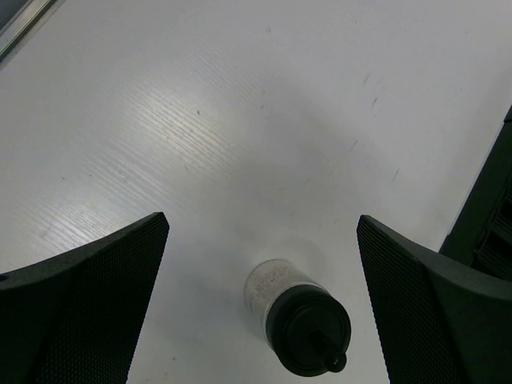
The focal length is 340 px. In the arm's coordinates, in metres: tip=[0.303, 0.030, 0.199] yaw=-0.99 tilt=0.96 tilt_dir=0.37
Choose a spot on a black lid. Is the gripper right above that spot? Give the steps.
Black lid: pixel (307, 326)
Where the gripper would land: (214, 206)
Error right in the picture ≈ 0.056 m
Error up in the picture ≈ -0.082 m
Picture right, in the arm's axes = (cos(yaw), sin(yaw)) = (cos(-0.99), sin(-0.99)) = (0.549, -0.836)
Picture up, in the arm's axes = (-sin(yaw), cos(yaw)) = (0.836, 0.549)
Move = error right · picture right + error up · picture up = 0.056 · (0.549, -0.836) + (-0.082) · (0.836, 0.549) = (-0.038, -0.092) m
Target = tip + move = (0.303, 0.030) + (-0.038, -0.092) = (0.265, -0.062) m
Distance to move = √((-0.038)² + (-0.092)²) = 0.100 m
Lined up (within 0.02 m)? 0.100 ≥ 0.02, so no
